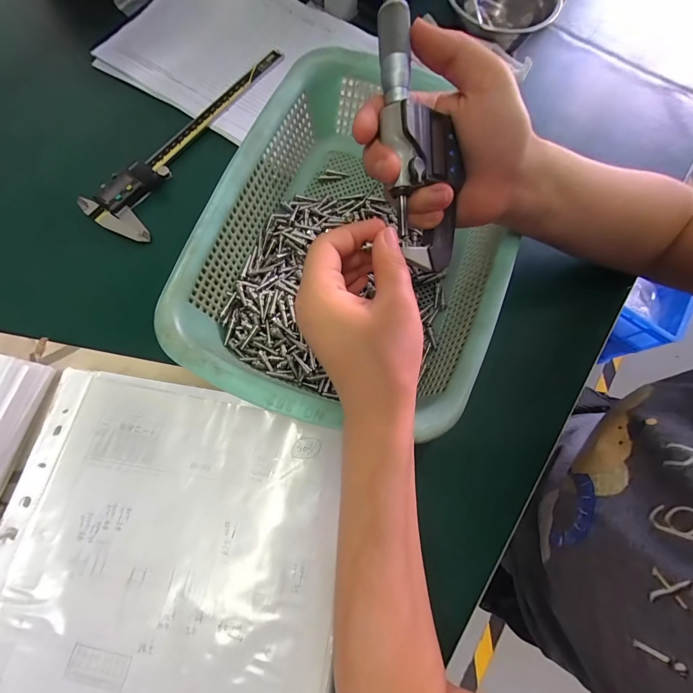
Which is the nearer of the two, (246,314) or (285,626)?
(285,626)

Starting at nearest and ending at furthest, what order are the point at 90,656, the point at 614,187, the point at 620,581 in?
1. the point at 620,581
2. the point at 90,656
3. the point at 614,187

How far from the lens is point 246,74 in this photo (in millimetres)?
369

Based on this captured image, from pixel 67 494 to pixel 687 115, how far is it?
74.9 centimetres

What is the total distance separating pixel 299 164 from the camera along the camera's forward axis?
0.326m

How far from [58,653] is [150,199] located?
0.367m

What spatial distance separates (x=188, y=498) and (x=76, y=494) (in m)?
0.077

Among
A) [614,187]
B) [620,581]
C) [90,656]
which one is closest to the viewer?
[620,581]

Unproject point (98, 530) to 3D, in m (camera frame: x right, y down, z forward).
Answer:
(-0.174, 0.129, 0.235)

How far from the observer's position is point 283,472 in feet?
0.821

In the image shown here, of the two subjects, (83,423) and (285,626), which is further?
(83,423)

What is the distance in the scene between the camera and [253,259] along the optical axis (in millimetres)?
303

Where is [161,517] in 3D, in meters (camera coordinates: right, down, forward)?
(-0.133, 0.123, 0.240)

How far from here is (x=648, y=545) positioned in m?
0.175

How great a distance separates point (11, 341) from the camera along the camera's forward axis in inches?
11.28

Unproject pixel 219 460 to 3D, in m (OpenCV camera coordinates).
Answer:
(-0.096, 0.086, 0.252)

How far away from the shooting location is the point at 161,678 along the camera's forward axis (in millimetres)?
215

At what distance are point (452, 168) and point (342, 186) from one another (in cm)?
15.7

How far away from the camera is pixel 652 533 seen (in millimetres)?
177

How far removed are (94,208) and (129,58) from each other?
19.3cm

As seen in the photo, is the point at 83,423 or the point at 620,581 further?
the point at 83,423

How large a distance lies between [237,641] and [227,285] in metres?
0.256

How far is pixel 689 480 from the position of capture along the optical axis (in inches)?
6.90
